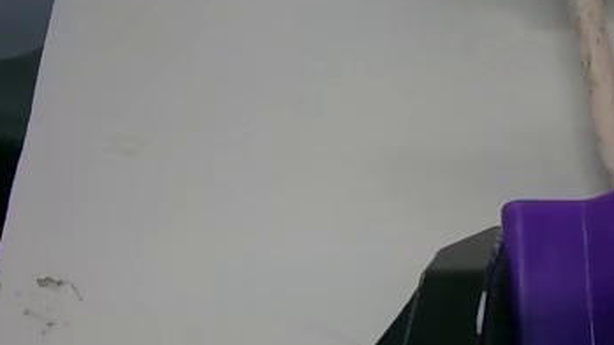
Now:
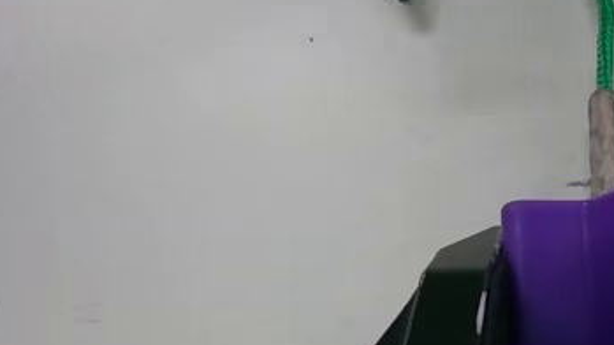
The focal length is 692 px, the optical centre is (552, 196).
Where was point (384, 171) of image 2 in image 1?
[427, 67]
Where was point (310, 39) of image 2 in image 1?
out of view
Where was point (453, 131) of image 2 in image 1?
[498, 42]
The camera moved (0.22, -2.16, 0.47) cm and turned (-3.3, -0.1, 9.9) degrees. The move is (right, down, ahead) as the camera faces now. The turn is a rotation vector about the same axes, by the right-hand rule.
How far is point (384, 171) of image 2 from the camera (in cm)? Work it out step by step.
Match in image 1: (427, 67)
Lens distortion: small
Without the rotation = (427, 67) rotated by (3.3, 0.1, -9.9) degrees = (403, 49)
Shift in y = 49 - 171 = -122 px
Pixels from centre = 49 - 196 = -147 px
Depth = (focal length * move down - pixels from centre * move ahead) / shift = (692 * (-2.16) - (-147) * 0.47) / (-122) = (-1494.72 - (-69.09)) / (-122) = -1425.63 / (-122) = 11.7 cm
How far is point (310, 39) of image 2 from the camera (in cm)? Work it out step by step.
Match in image 1: out of view, so can't triangulate
Estimated depth ~ 12.4 cm
